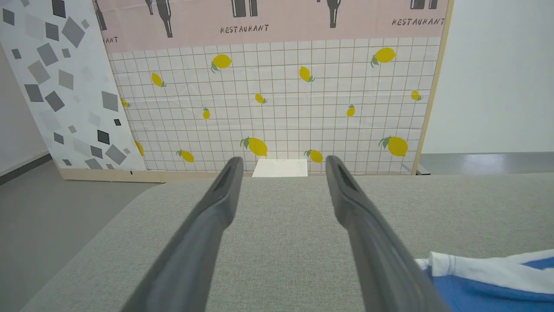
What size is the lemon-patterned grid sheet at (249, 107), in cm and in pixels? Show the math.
Actual size ≈ 122.4 cm
Opposite edges: (125, 110), (426, 105)
Apparent size = √((426 - 125)² + (110 - 105)²) = 301 px
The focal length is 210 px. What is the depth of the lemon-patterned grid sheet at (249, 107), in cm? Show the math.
Depth = focal length × actual size / apparent size = 210 × 122.4 / 301 = 85.4 cm
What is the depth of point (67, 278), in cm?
24.7
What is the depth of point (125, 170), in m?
1.06
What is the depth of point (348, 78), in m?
0.77
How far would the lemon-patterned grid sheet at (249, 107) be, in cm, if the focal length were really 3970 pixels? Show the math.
Depth = focal length × actual size / apparent size = 3970 × 122.4 / 301 = 1614.4 cm
